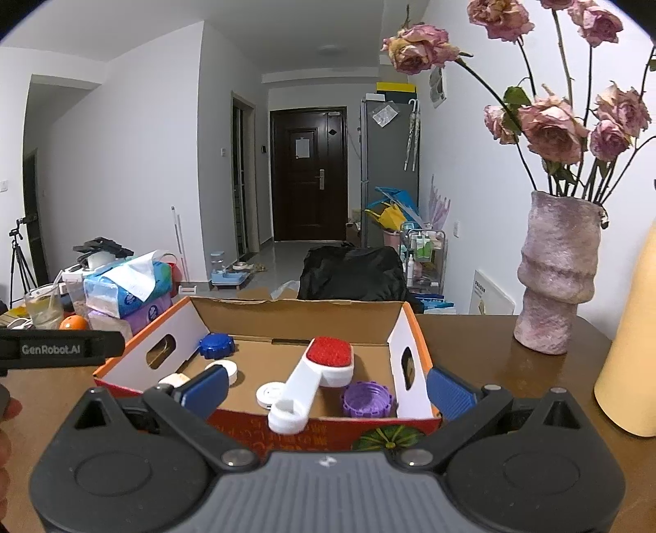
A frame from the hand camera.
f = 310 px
Camera-wise, the spot at column 149, row 87 or the cardboard box at column 414, row 349, which is closer?
the cardboard box at column 414, row 349
Okay, how far behind the spot at column 296, row 445 does the spot at column 368, row 240 sit? A rough figure will do.
9 feet
Which is nearest the camera out of the spot at column 168, row 258 and the spot at column 320, row 119?
the spot at column 168, row 258
For this image, is the camera closer to the spot at column 185, row 440 or not, when compared with the spot at column 396, row 329? (Y/N)
Y
